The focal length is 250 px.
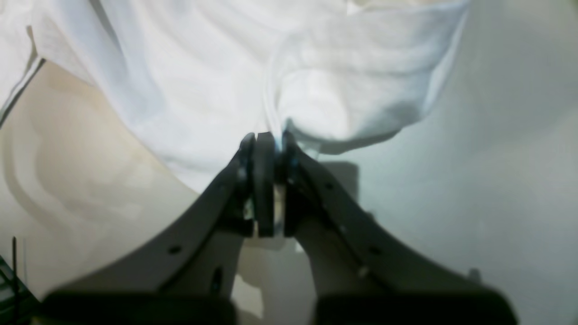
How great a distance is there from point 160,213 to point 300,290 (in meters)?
0.12

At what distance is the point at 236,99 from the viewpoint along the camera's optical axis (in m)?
0.17

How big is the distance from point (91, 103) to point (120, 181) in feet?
0.23

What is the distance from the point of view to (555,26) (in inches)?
5.20

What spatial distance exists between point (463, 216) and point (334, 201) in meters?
0.12

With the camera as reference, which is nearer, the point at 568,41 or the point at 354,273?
the point at 354,273

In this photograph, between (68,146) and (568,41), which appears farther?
(68,146)

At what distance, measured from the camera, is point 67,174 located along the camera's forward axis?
213 mm

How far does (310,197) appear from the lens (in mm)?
85

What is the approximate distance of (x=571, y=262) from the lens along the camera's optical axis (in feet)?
0.46

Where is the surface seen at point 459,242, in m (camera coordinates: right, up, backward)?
(0.103, -0.049, -0.150)

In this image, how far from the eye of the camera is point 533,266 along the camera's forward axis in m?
0.14

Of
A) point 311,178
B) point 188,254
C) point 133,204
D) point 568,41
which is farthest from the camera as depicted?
point 133,204

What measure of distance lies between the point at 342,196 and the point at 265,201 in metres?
0.03

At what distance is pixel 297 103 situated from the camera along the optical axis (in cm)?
13.4

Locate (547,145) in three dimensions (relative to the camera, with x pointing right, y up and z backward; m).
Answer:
(0.146, 0.010, -0.138)

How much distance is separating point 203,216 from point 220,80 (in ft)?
0.41

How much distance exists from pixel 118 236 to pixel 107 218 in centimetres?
1.8

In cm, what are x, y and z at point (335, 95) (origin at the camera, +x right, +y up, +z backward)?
(2.5, 3.7, -13.6)

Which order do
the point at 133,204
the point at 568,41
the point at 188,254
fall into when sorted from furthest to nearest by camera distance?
the point at 133,204 → the point at 568,41 → the point at 188,254

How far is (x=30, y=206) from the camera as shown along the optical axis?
226 millimetres

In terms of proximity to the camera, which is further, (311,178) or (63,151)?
(63,151)

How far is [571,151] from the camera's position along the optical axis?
0.14 meters
